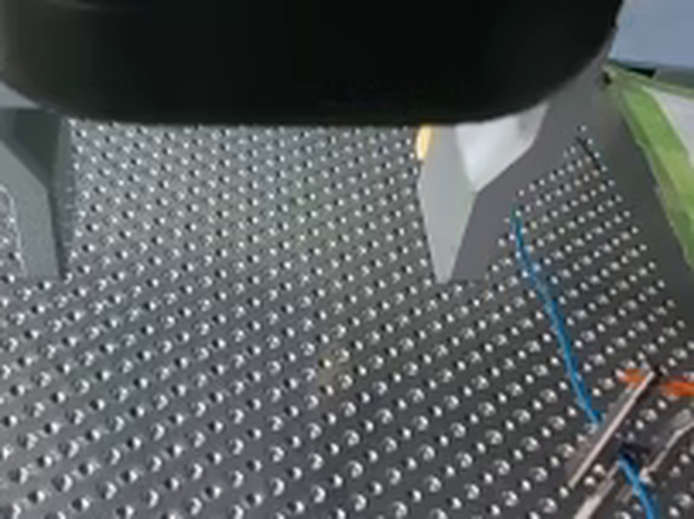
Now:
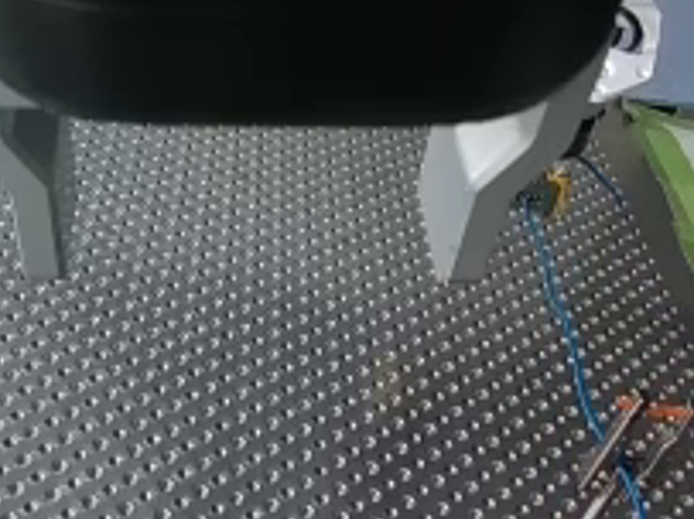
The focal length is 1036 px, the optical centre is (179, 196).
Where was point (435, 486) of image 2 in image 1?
[391, 483]
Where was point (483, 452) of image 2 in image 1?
[447, 443]
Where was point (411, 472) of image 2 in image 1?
[363, 467]
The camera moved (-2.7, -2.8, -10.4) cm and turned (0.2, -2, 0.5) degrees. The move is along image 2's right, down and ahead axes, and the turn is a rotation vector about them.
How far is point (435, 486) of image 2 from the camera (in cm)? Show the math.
In image 1: (391, 483)
Lens distortion: small
With the camera's turn undone = (391, 483) rotated by (-0.2, 2, -0.5) degrees = (432, 487)
Shift in x = 432 - 435 = -3 px, too small to triangulate
Depth: about 61.3 cm
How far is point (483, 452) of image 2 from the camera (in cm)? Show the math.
In image 1: (447, 443)
Lens distortion: small
With the camera's turn undone = (447, 443) rotated by (-0.2, 2, -0.5) degrees = (488, 447)
Shift in x = 488 - 483 = 5 px, too small to triangulate
Depth: about 64.2 cm
